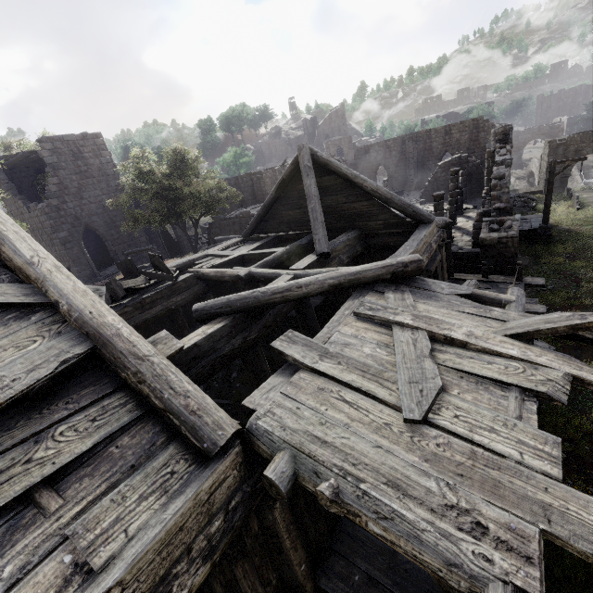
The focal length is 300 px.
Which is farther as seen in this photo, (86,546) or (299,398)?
(299,398)

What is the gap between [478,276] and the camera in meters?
12.2

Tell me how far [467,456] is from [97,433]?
363 centimetres

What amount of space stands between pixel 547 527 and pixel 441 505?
77 cm

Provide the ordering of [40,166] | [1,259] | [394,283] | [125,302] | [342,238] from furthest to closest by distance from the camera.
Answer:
[40,166], [342,238], [125,302], [394,283], [1,259]

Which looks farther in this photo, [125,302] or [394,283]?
[125,302]

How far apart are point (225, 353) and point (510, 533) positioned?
4813 millimetres

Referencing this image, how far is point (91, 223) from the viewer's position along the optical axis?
21781 mm

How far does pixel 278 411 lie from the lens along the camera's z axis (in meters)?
3.44

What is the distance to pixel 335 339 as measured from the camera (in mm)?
4555

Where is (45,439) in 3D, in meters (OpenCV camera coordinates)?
(-2.37, 1.35, 2.80)

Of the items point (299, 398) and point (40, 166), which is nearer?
point (299, 398)

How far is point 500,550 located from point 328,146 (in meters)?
73.4

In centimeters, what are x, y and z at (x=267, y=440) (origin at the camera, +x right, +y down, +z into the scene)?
(-31, 155, 319)

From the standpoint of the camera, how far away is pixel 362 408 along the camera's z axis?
133 inches

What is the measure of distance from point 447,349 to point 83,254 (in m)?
24.9

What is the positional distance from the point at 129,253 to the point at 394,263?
1801 cm

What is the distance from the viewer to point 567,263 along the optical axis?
15250mm

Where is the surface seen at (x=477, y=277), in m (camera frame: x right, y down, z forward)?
(7.45, -0.78, 12.20)

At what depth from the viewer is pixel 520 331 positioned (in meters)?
4.25

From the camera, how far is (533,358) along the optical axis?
12.6 ft

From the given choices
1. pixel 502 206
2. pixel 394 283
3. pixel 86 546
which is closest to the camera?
pixel 86 546

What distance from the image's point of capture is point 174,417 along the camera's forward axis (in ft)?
10.2
